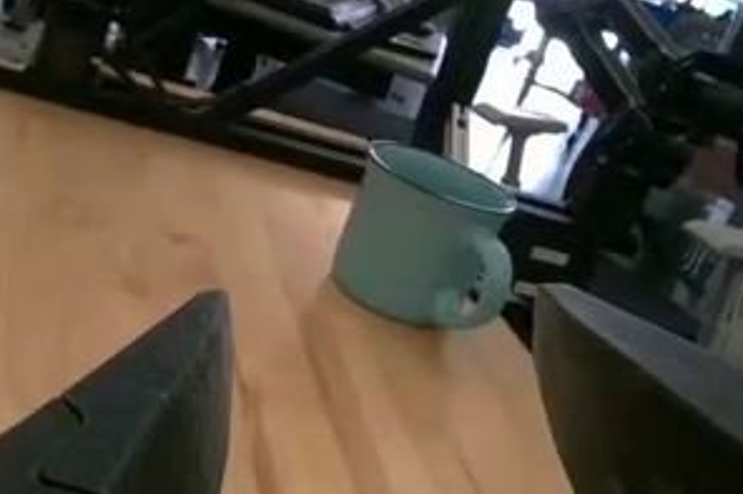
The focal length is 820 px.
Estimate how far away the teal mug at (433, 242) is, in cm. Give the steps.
True span: about 10.9 cm
Endpoints: (350, 215), (510, 267)
Apparent span = sqrt((510 - 350)^2 + (267 - 215)^2) = 168 px
Distance = focal length * true span / apparent span = 820 * 10.9 / 168 = 53.2 cm
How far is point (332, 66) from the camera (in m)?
0.768
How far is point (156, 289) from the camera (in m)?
0.473
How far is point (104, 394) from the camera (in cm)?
7.5
